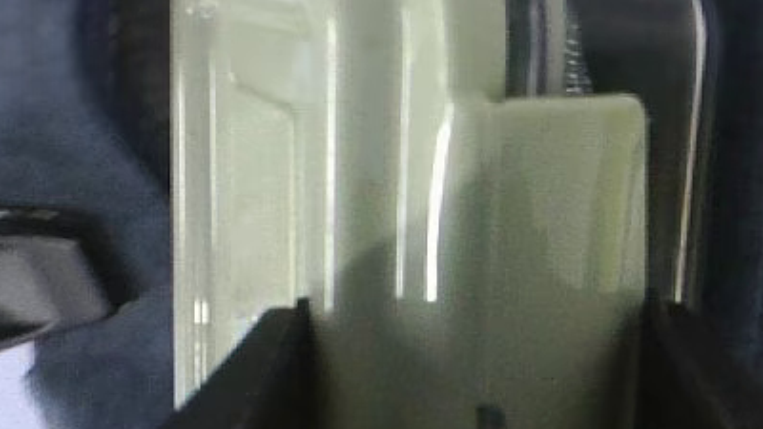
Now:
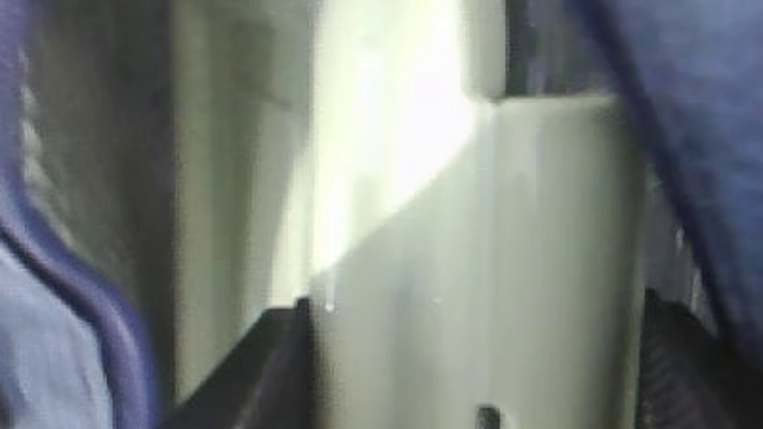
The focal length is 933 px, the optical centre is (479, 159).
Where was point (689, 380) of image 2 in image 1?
on the gripper
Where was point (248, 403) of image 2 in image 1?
on the gripper
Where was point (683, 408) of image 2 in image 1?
on the gripper
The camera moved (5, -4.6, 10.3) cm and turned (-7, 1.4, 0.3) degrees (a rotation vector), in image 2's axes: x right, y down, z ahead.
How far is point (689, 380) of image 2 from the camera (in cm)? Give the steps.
Same point in image 1: it moves with the camera, so can't triangulate
Estimated depth ≈ 9.3 cm
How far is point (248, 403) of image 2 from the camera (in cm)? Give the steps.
Same point in image 1: it moves with the camera, so can't triangulate
Estimated depth ≈ 8.9 cm
